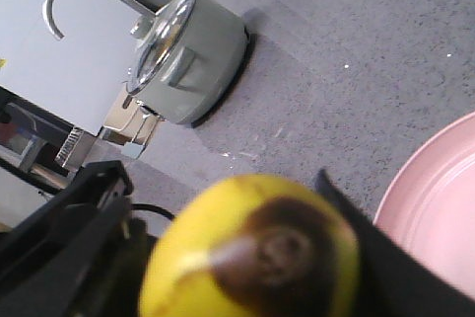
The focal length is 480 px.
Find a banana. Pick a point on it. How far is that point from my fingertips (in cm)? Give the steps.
Where the fingertips would meet: pixel (227, 228), depth ≈ 11.7 cm
Banana: pixel (255, 264), depth ≈ 7.0 cm
Ahead = object depth − fingertip depth = 7.0 − 11.7 = -4.7 cm
Right of the fingertips ≈ 0.3 cm
Down from the fingertips ≈ -0.8 cm
Distance = √(ahead² + right² + down²) = √((-4.7)² + 0.3² + (-0.8)²) = 4.8 cm
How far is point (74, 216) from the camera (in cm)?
23.7
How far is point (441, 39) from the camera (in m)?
0.47
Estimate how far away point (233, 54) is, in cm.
86.3
